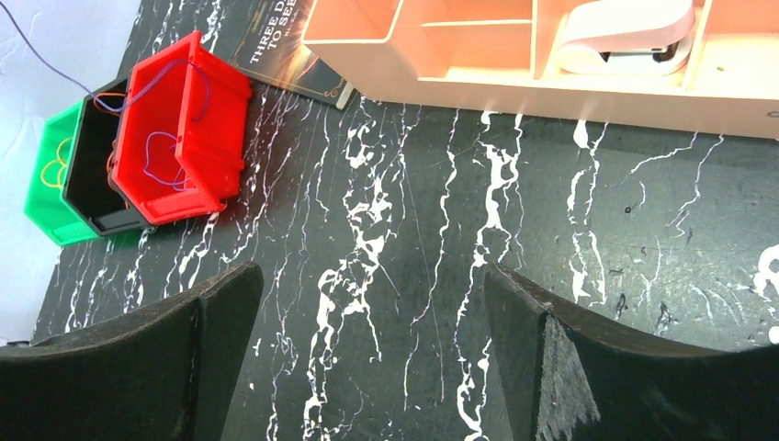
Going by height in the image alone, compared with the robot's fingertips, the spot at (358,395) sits lower.
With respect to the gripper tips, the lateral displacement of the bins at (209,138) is 0.17 meters left.
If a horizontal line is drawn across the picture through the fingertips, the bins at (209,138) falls above it.
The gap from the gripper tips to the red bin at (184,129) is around 0.31 meters.
